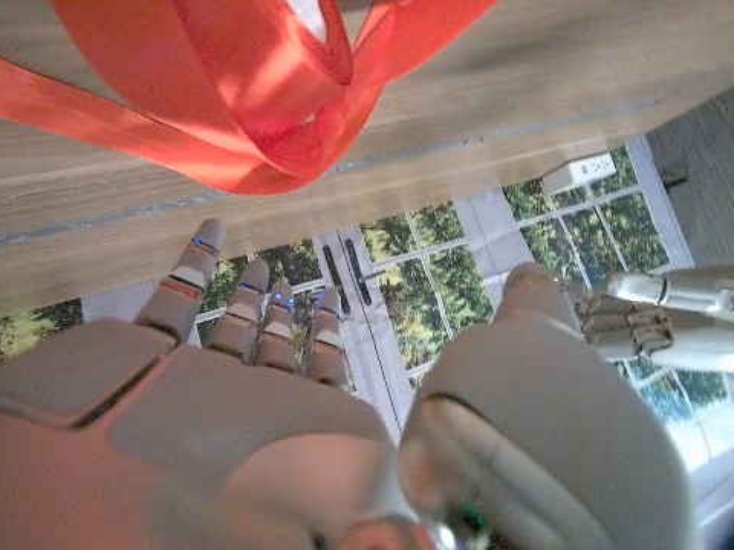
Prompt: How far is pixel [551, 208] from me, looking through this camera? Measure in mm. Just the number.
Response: 869

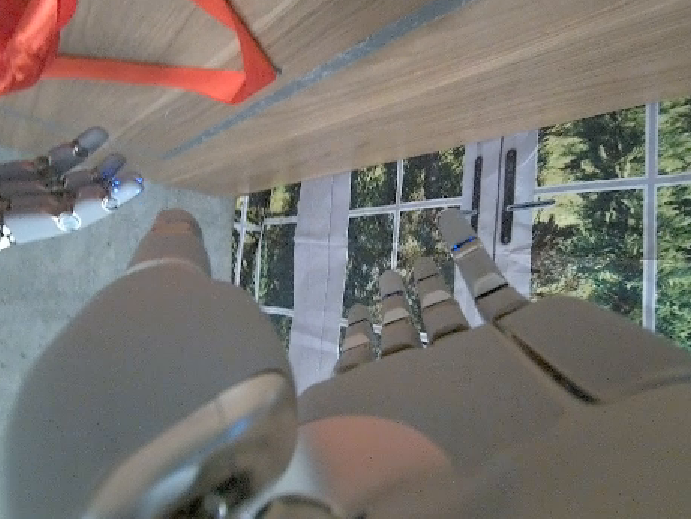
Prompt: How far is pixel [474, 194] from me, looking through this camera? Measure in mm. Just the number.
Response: 498

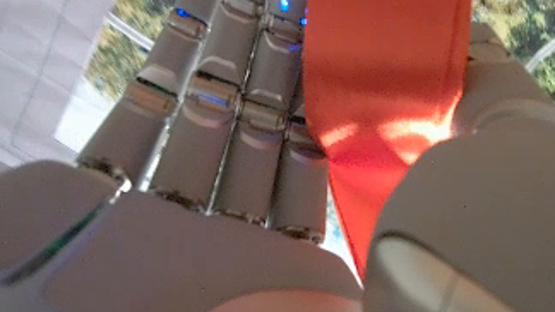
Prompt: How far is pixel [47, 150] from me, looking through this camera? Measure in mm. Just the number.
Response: 565

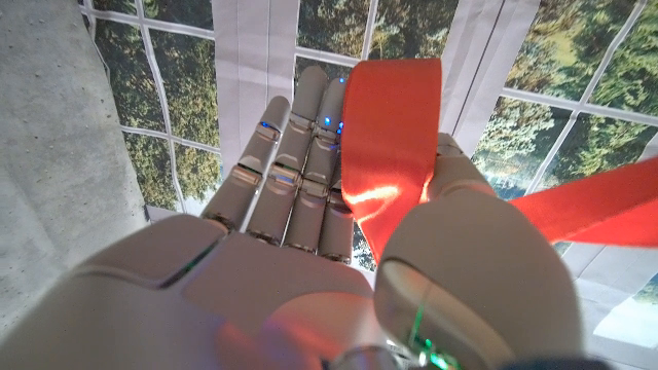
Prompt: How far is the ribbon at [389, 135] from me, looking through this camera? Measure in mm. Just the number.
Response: 98

